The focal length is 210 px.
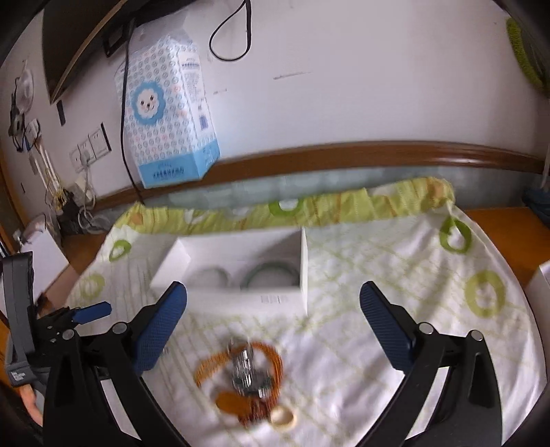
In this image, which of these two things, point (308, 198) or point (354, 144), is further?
point (308, 198)

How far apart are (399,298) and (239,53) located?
0.42 meters

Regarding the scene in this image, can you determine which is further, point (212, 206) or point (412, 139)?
point (212, 206)

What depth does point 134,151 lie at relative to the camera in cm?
31.7

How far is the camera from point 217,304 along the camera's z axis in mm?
213

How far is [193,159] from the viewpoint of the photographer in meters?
0.31

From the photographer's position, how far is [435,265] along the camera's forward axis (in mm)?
204

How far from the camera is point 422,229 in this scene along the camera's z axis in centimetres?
25.7

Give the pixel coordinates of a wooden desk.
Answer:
(509, 234)

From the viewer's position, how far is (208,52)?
268 millimetres

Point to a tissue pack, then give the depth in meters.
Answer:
(172,117), 0.274 meters

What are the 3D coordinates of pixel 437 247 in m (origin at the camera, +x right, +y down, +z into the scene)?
(0.222, 0.029, 0.222)

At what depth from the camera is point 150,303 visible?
25.4 centimetres

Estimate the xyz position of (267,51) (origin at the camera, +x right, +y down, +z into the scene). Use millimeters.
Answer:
(-9, -286, 261)

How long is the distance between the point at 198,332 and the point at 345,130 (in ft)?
1.21

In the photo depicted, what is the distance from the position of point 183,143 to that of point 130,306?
0.27 meters

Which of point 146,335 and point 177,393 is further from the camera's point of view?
point 177,393

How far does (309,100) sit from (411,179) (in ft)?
0.71

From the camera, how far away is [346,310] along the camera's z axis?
0.20m
